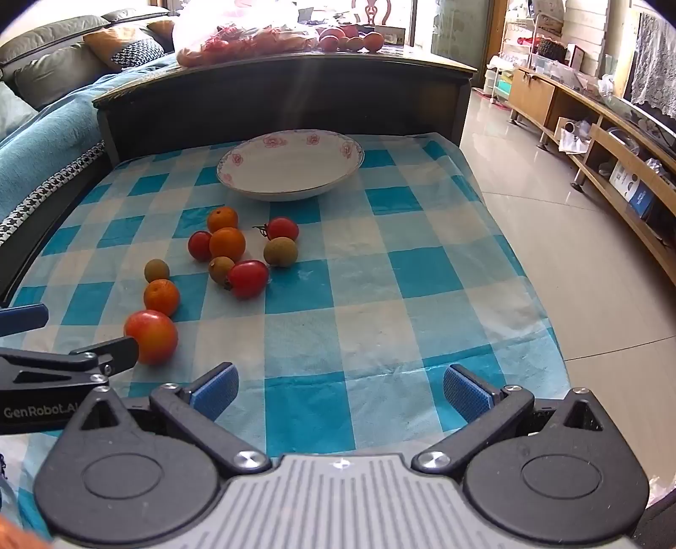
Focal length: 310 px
- If I drew a straight line from point (222, 86) to point (251, 381), how long would it be in mm? Reply in plain English.
- Around 412 millimetres, point to point.
- Judging from the image, how far is point (356, 62) from point (182, 363) in mm? Reply in plain English.
- My estimate is 416 millimetres.
- Figure out whether point (173, 371) or point (356, 62) is nearer the camera. Reply in plain English.
- Point (173, 371) sits closer.
- Could you estimate how far point (327, 438) is from the camera in mm? Reply in plain English.
- 173 millimetres, roughly.
- Distance of point (222, 86) from the lens in mm? Reply in plain English.
- The depth is 362 millimetres.
- Estimate the distance between the camera and point (238, 398). [mm] Reply in plain English.
- Close to 190 millimetres.
- How far away from the viewer does point (251, 381) sit in mm? Reply in plain English.
- Its depth is about 198 millimetres.
- If you stretched a string from point (173, 371) straight to point (327, 438), how long would it be in mm? Reply in plain English.
- ~120 millimetres
